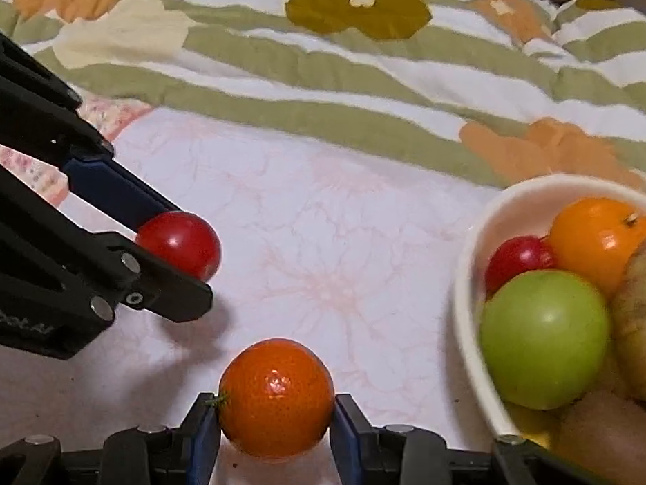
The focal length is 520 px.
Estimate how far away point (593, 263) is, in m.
0.19
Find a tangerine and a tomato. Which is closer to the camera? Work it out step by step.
Tangerine: pixel (276, 398), depth ~ 13.4 cm
Tomato: pixel (180, 243), depth ~ 17.8 cm
Compare the depths: 13.4 < 17.8
Closer to the camera: tangerine
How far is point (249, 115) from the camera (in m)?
0.64
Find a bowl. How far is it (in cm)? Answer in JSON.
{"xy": [470, 301], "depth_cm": 18.8}
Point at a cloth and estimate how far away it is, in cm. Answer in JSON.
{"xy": [332, 218], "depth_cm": 25.8}
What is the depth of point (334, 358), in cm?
20.9
